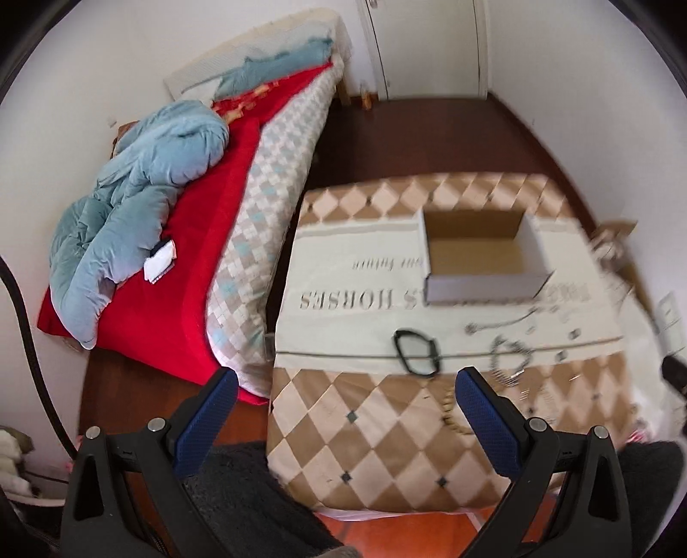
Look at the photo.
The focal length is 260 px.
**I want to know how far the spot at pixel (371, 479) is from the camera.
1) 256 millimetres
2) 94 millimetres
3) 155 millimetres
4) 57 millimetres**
1) 256 millimetres

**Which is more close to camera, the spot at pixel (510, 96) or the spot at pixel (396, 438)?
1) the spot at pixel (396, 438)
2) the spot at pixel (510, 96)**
1) the spot at pixel (396, 438)

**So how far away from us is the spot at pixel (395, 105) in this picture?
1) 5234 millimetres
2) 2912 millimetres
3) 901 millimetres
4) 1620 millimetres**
4) 1620 millimetres

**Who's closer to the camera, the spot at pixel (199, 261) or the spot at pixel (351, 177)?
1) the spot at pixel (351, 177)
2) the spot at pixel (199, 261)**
2) the spot at pixel (199, 261)

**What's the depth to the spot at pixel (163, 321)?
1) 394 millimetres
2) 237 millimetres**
1) 394 millimetres

